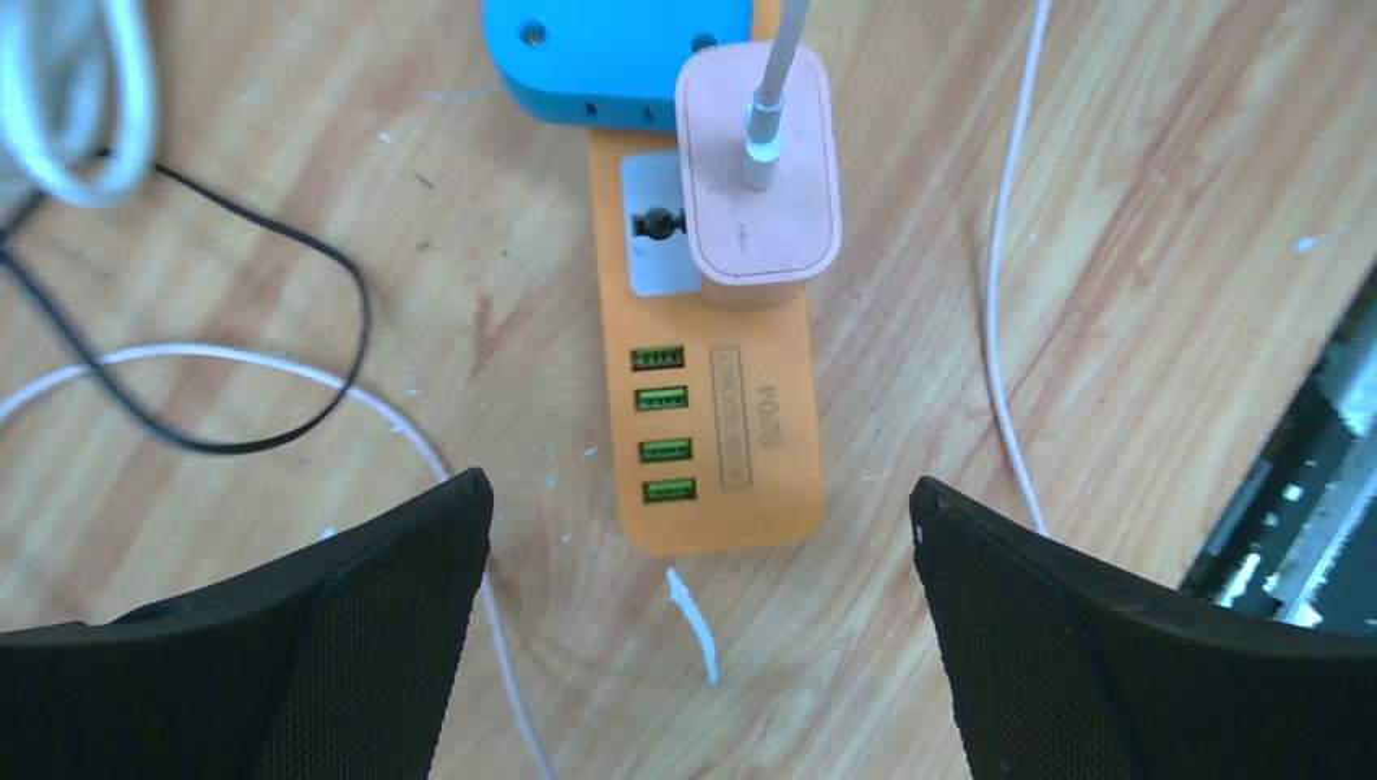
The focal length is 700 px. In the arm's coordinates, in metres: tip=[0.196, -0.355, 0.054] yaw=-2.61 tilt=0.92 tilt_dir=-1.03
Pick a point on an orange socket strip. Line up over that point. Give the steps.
Orange socket strip: at (710, 366)
Going straight down, the gripper lands at: (699, 479)
Gap right in the picture: about 0.003 m
Gap up in the picture: about 0.026 m
Picture right, in the arm's axes = (cos(yaw), sin(yaw)) = (cos(-2.61), sin(-2.61)) = (-0.862, -0.507)
Picture up, in the arm's axes = (-sin(yaw), cos(yaw)) = (0.507, -0.862)
Move = gap right * picture right + gap up * picture up = 0.003 * (-0.862, -0.507) + 0.026 * (0.507, -0.862) = (0.011, -0.024) m
Goal = tip + move = (0.196, -0.355) + (0.011, -0.024) = (0.207, -0.379) m
Distance to move = sqrt(0.011^2 + (-0.024)^2) = 0.026 m
Lined up before the move (within 0.02 m)? 0.026 >= 0.02, so no
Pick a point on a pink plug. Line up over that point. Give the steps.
Pink plug: at (762, 187)
Going straight down, the gripper lands at: (699, 479)
Gap right in the picture: about 0.012 m
Gap up in the picture: about 0.053 m
Picture right, in the arm's axes = (cos(yaw), sin(yaw)) = (cos(-2.61), sin(-2.61)) = (-0.862, -0.507)
Picture up, in the arm's axes = (-sin(yaw), cos(yaw)) = (0.507, -0.862)
Move = gap right * picture right + gap up * picture up = 0.012 * (-0.862, -0.507) + 0.053 * (0.507, -0.862) = (0.017, -0.052) m
Goal = tip + move = (0.196, -0.355) + (0.017, -0.052) = (0.213, -0.407) m
Distance to move = sqrt(0.017^2 + (-0.052)^2) = 0.055 m
Lined up before the move (within 0.02 m)? 0.055 >= 0.02, so no
